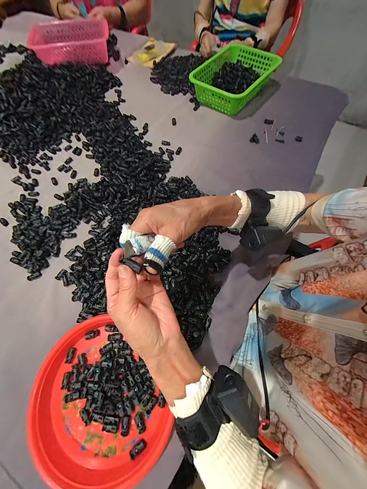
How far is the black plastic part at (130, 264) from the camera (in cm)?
19.3
